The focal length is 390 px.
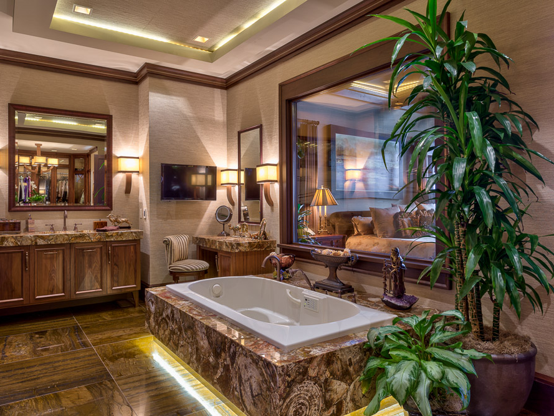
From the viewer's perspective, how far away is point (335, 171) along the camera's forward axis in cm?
383

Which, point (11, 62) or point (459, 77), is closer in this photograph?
point (459, 77)

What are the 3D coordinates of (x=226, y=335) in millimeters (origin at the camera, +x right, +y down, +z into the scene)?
(-281, 706, 2179)

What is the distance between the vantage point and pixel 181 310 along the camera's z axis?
271cm

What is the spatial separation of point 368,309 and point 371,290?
795 millimetres

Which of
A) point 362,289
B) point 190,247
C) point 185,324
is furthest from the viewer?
point 190,247

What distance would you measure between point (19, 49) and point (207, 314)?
3776 millimetres

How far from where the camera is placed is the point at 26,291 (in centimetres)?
398

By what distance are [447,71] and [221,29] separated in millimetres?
2734

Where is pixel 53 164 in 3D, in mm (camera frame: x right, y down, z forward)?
(-2642, -516, 4612)

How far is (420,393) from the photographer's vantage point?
70.1 inches

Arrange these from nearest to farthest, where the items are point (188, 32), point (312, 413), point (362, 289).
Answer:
point (312, 413)
point (362, 289)
point (188, 32)

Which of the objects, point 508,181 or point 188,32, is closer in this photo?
point 508,181

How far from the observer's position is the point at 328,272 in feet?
12.6

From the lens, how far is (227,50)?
14.4ft

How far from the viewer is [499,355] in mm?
2037

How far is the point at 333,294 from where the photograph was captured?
3196mm

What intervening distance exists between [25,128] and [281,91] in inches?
116

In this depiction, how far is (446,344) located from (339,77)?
7.88ft

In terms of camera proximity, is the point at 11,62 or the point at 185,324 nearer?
the point at 185,324

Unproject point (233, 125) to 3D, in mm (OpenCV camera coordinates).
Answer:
(-588, -1114, 5280)

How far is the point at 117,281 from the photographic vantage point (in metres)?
4.51

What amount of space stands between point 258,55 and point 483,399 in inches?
154
